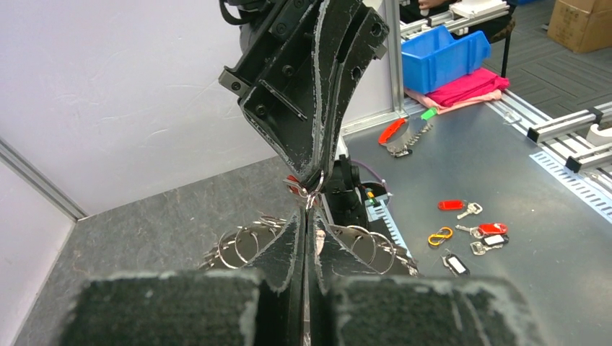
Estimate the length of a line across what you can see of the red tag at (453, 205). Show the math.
Actual size ≈ 4.9 cm
Edges: (438, 205), (463, 205)
Size in the image = 463 − 438 = 25 px
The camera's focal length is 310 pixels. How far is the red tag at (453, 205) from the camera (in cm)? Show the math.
Distance from the camera = focal length × actual size ÷ size in the image = 310 × 4.9 ÷ 25 = 60.8 cm
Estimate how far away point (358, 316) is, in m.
0.031
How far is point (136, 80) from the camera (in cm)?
74.5
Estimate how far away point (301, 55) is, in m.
0.194
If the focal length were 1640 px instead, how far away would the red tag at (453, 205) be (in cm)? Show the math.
Distance from the camera = focal length × actual size ÷ size in the image = 1640 × 4.9 ÷ 25 = 321.4 cm
